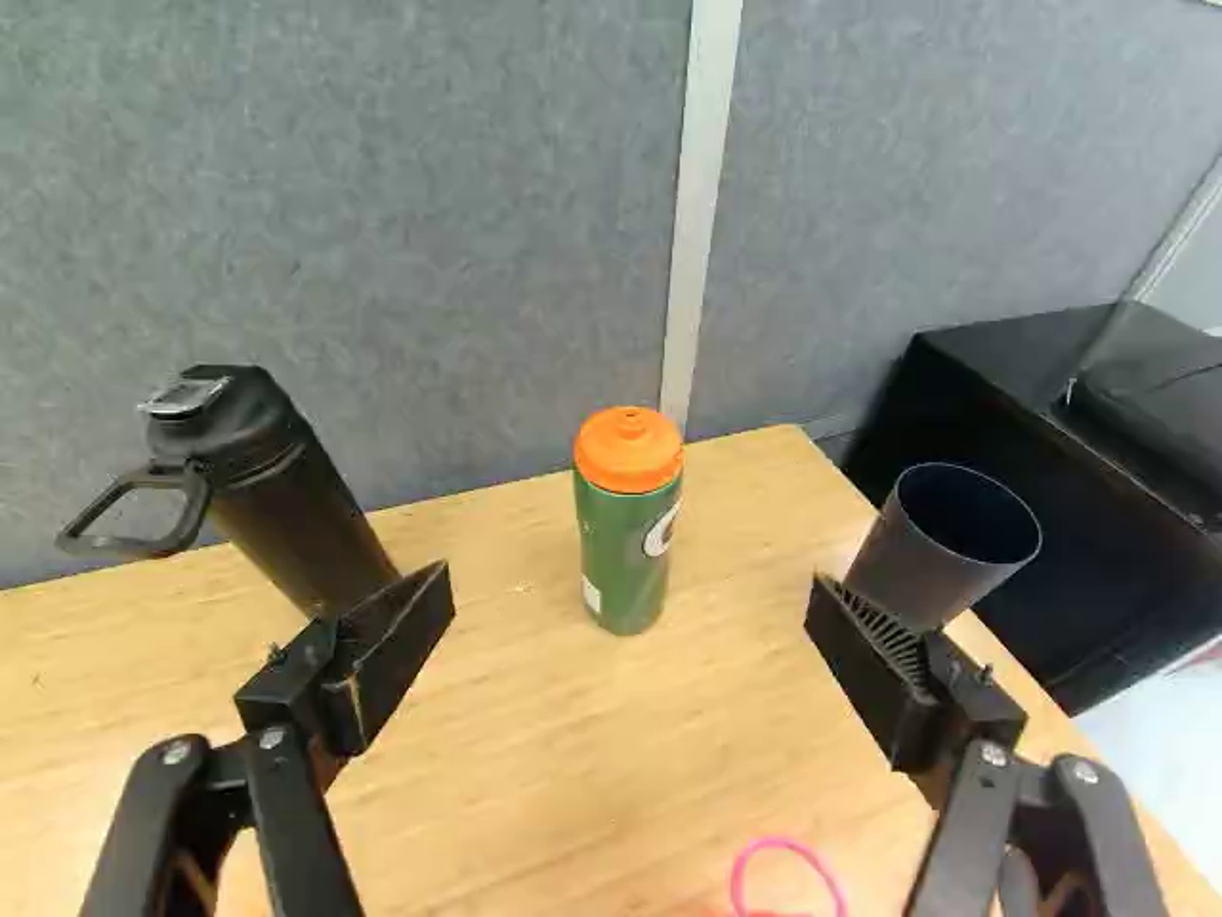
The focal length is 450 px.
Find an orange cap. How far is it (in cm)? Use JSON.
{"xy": [629, 451], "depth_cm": 27.7}
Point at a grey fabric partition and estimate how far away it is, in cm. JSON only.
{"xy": [361, 190], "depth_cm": 33.7}
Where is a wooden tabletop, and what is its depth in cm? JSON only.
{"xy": [535, 767], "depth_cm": 33.5}
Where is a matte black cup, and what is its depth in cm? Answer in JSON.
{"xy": [919, 566], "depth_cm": 29.9}
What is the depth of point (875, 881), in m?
0.29
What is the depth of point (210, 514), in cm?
26.5
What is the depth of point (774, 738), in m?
0.35
